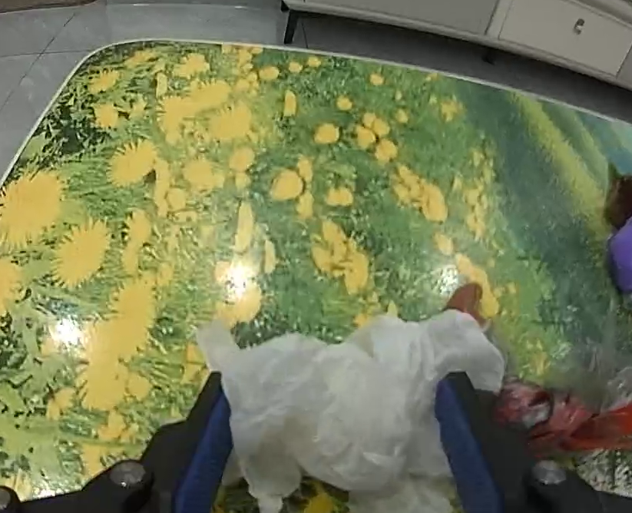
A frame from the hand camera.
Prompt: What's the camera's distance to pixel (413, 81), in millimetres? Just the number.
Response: 273

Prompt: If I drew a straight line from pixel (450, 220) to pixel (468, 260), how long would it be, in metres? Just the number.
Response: 0.022

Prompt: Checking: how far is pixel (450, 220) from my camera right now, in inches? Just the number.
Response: 7.7

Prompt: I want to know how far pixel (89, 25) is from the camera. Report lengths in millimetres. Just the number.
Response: 1246

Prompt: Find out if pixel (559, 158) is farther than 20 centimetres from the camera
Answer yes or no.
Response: Yes.

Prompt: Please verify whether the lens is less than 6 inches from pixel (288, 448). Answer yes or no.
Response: Yes.

